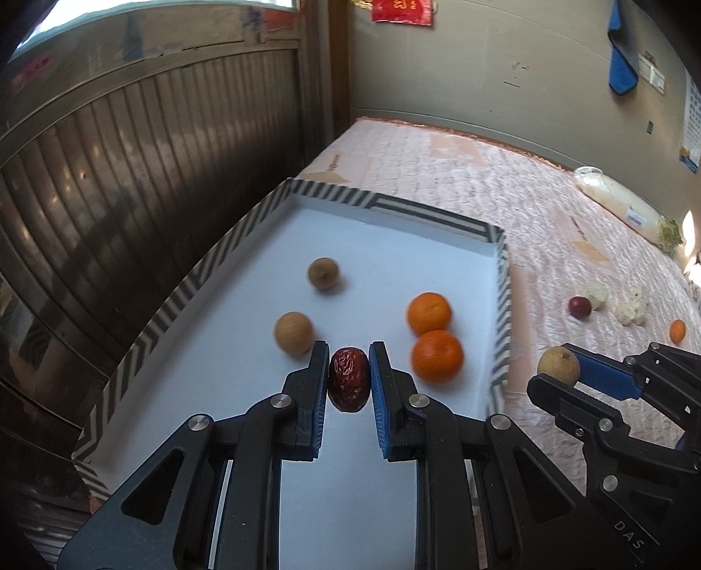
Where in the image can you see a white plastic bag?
[614,202]

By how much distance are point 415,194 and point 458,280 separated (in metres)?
0.145

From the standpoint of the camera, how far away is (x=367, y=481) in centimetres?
12.2

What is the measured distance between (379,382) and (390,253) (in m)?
0.163

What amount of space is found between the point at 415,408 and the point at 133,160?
0.324 m

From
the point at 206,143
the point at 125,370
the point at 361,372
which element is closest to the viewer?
the point at 361,372

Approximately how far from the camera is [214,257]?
19.9cm

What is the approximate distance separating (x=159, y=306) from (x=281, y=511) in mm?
286

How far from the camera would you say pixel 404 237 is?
25.2 cm

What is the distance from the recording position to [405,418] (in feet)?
0.247

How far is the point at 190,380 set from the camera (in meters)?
0.160

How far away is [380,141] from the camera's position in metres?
0.441

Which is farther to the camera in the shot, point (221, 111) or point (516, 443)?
point (221, 111)

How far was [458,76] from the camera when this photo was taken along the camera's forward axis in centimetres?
52.6

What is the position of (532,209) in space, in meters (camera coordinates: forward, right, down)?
(0.307, 0.266, -0.110)

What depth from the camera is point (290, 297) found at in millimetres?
208

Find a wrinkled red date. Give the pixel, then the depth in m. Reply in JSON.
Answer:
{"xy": [349, 378], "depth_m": 0.102}

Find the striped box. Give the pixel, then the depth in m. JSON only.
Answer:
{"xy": [386, 206], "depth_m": 0.247}

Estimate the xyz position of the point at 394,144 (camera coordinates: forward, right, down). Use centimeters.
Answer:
(43.0, 8.6, -25.4)

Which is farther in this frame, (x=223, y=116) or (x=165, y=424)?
(x=223, y=116)
